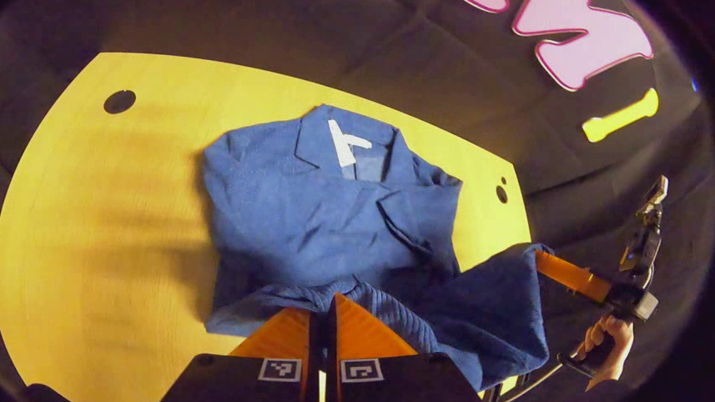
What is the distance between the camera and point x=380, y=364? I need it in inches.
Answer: 2.9
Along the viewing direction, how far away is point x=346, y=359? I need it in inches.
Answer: 3.1
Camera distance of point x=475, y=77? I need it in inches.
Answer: 15.3
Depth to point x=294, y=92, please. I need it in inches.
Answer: 16.6
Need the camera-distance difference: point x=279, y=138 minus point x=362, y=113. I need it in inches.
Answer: -4.7
